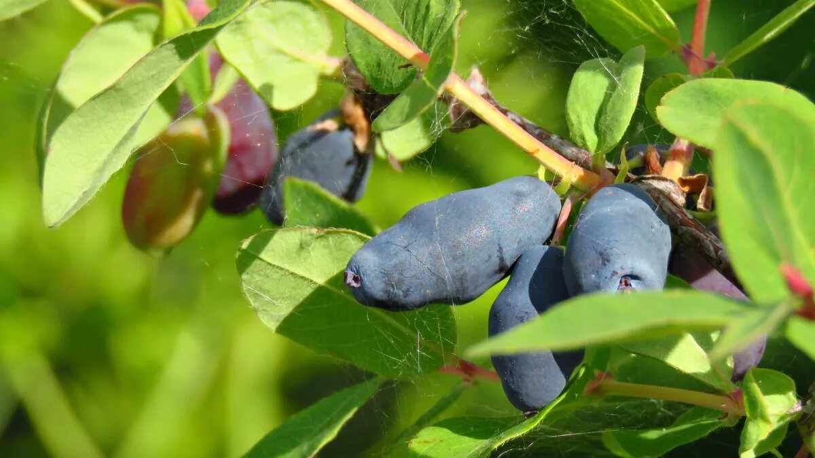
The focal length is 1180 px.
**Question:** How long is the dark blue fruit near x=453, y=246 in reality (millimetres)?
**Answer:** ~20 millimetres

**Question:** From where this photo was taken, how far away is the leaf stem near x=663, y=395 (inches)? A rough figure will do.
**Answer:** ~5 inches

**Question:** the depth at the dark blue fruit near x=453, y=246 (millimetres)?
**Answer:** ~105 millimetres

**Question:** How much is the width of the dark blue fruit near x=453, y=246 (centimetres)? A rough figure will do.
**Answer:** ~1 centimetre

